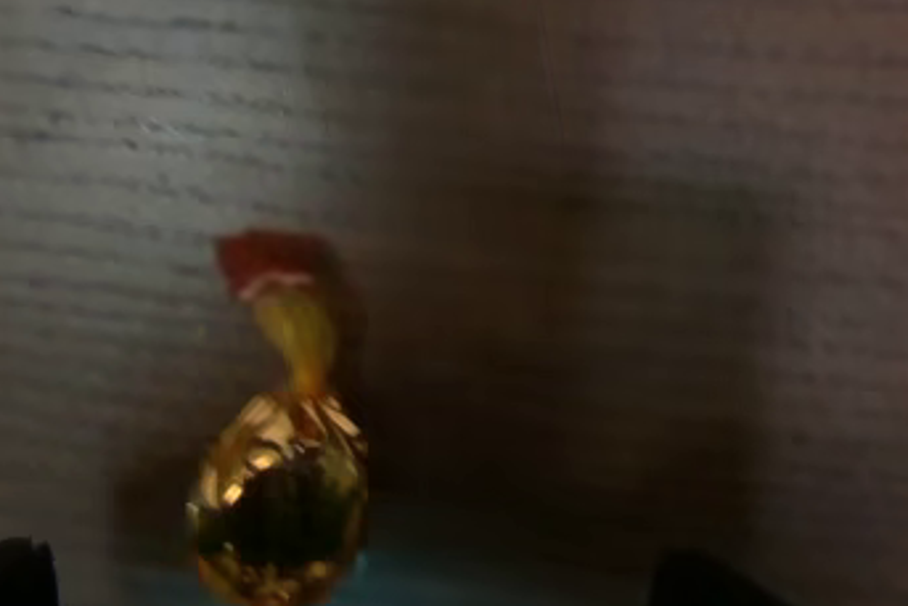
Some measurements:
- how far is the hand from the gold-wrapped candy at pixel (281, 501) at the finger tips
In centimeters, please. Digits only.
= 1.3
